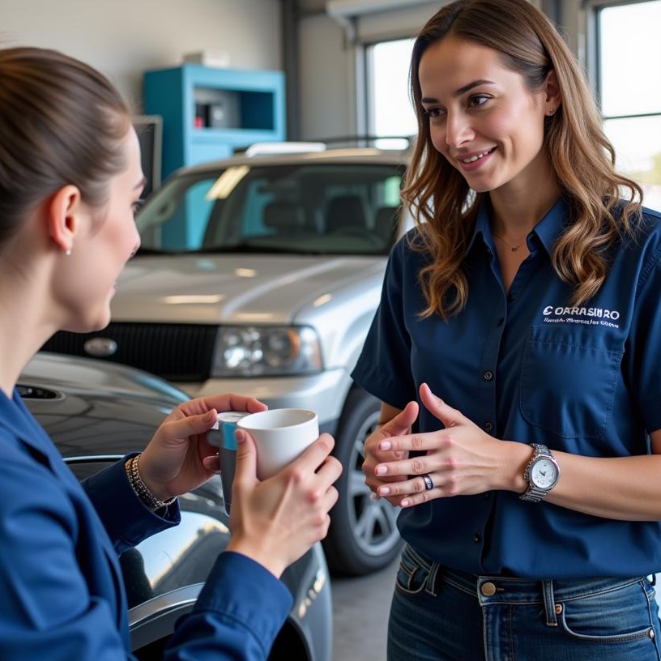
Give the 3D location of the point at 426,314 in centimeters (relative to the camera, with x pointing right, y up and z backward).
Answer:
(17, 3, -180)

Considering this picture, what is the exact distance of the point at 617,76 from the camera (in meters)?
10.5

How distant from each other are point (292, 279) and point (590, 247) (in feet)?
8.64

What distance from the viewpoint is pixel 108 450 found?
77.3 inches

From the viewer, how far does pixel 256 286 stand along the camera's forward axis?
13.6 feet

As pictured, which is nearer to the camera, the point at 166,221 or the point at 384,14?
the point at 166,221

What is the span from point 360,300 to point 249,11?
9.38 m

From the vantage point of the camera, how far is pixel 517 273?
1748 millimetres

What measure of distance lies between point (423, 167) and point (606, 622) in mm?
907

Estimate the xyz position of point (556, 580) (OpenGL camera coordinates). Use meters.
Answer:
(0.35, -0.39, -1.60)

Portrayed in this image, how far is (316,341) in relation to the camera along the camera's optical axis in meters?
3.92

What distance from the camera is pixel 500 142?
174 cm

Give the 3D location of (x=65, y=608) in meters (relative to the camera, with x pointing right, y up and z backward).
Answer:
(-0.24, -0.25, -0.91)

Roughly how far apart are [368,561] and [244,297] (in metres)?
1.19

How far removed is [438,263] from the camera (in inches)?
72.3

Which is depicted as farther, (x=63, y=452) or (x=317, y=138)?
(x=317, y=138)

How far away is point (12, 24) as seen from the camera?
10.2m

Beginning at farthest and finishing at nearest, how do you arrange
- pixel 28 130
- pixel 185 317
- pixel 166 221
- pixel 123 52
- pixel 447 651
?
pixel 123 52 > pixel 166 221 > pixel 185 317 > pixel 447 651 > pixel 28 130

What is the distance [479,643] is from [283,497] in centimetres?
68

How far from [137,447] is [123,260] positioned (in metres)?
0.96

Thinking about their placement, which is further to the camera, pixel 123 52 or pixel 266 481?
pixel 123 52

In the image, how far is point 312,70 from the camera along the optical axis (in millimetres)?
12978

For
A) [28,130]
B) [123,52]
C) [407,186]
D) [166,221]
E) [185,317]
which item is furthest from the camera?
[123,52]
